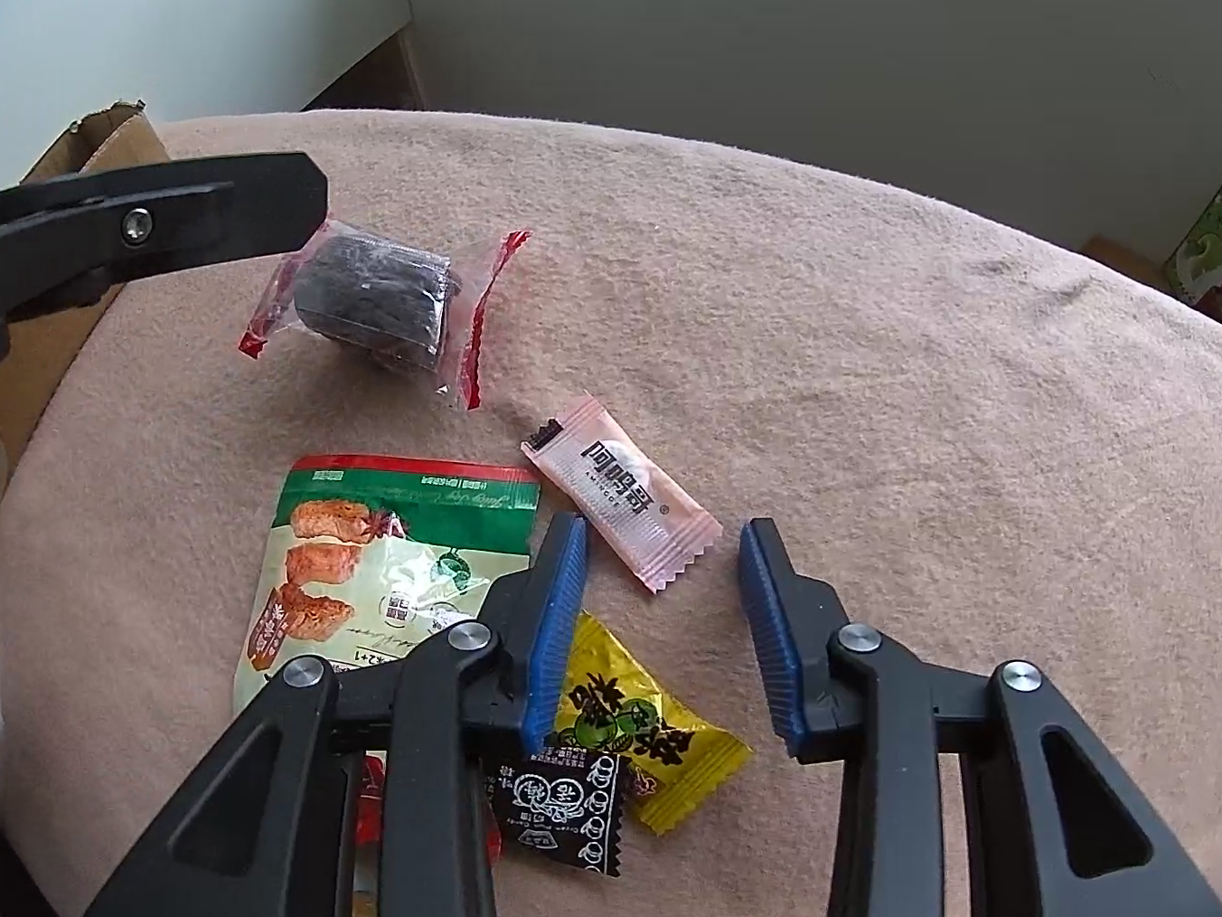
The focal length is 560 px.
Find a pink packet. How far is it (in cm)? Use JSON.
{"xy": [655, 527], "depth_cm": 12.6}
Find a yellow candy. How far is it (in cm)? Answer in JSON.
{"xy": [615, 706], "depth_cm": 9.9}
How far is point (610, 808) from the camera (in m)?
0.09
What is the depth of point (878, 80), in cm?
52.2
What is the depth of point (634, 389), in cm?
14.6
